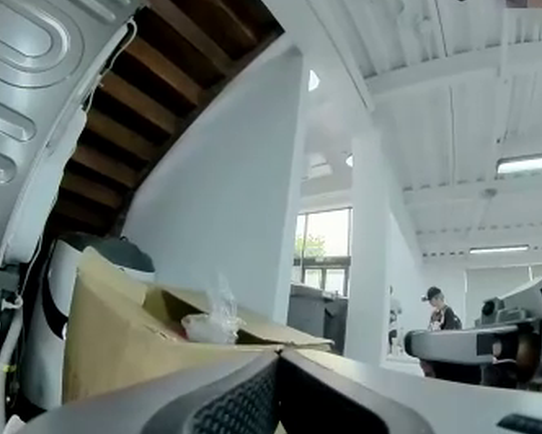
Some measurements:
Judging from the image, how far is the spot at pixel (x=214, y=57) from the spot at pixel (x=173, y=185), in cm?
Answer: roughly 90.9 cm
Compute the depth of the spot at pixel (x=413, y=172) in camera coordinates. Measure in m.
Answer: roughly 2.738 m
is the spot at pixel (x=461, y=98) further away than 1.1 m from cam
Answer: yes
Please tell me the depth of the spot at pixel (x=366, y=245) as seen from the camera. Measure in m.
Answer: roughly 1.645 m
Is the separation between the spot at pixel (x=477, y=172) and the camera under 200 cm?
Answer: no
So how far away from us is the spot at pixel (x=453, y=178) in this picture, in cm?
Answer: roughly 268.1 cm
